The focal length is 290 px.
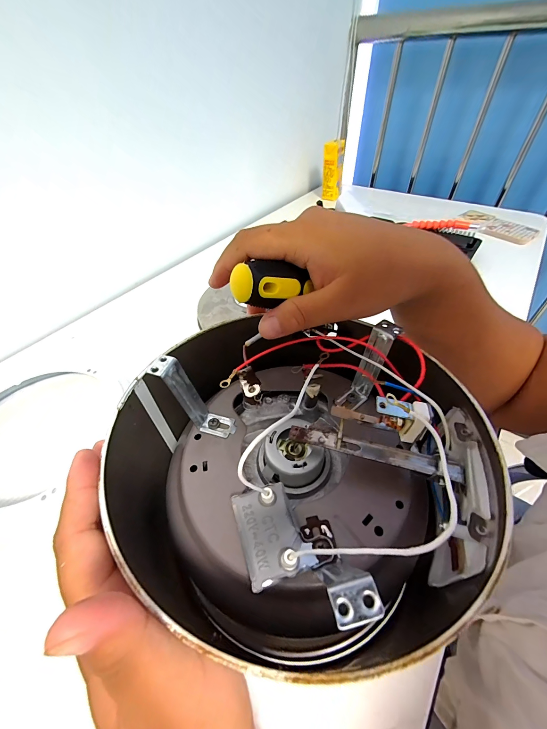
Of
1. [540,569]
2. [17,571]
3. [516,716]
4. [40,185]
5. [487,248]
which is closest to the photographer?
[516,716]

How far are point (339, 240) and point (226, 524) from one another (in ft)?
0.56

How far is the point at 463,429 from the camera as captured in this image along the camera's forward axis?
0.17 meters

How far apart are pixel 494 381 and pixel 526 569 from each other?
14.0 centimetres

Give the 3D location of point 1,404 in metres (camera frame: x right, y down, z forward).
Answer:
(-0.340, 0.050, 0.364)

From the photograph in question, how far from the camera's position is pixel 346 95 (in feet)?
2.88

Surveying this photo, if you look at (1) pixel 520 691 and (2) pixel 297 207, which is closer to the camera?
(1) pixel 520 691

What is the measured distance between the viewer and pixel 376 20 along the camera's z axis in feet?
2.63

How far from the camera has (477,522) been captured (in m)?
0.14

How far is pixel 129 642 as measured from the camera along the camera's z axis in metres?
0.09

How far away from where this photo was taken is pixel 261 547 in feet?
0.50

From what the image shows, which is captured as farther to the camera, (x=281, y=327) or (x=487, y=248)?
(x=487, y=248)

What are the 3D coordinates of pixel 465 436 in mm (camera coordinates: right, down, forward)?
(113, 42, 171)

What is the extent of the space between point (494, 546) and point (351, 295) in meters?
0.14

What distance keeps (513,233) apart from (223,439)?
0.79m

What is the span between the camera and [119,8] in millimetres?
768

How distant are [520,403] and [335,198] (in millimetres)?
792

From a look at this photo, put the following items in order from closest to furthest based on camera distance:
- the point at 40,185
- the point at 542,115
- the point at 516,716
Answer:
the point at 516,716 → the point at 542,115 → the point at 40,185

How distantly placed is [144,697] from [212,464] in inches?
4.17

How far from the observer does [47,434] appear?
0.33 meters

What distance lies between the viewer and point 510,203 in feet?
2.88

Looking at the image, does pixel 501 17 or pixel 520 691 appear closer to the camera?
pixel 520 691

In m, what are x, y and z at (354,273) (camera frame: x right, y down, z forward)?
(0.045, -0.050, 0.160)
